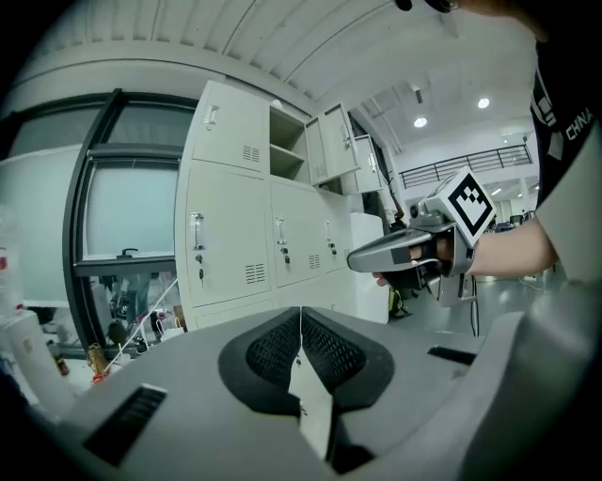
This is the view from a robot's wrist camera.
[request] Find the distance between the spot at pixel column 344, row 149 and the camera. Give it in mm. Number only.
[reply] 590
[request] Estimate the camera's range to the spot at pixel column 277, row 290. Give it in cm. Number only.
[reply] 52.5
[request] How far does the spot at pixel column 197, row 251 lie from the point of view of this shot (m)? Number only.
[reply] 0.358
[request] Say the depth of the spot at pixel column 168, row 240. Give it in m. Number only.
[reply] 0.807
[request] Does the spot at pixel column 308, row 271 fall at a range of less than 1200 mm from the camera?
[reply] yes
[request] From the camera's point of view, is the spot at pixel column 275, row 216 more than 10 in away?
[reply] yes
